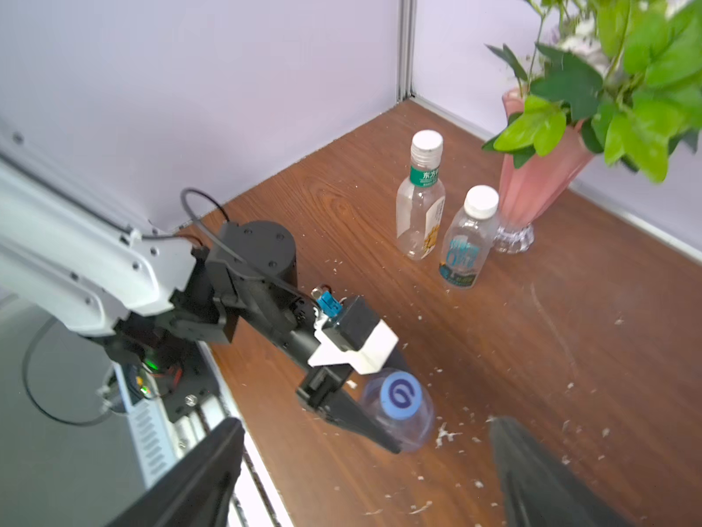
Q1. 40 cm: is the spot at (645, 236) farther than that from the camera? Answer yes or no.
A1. yes

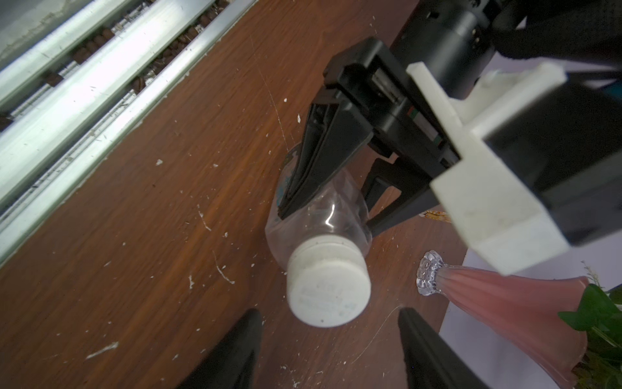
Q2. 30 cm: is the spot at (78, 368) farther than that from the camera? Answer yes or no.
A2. no

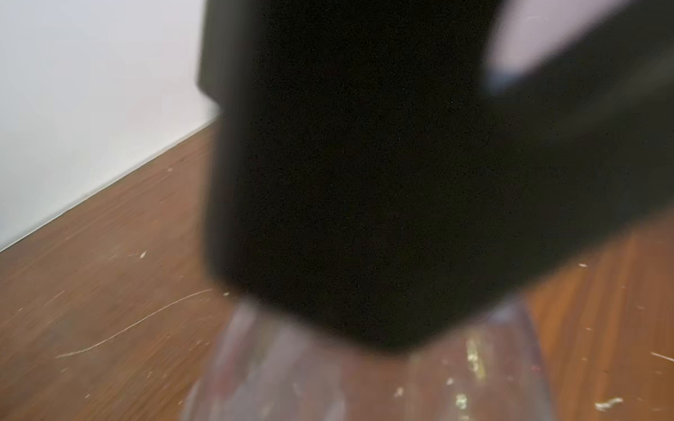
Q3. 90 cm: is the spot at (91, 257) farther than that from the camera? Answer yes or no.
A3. no

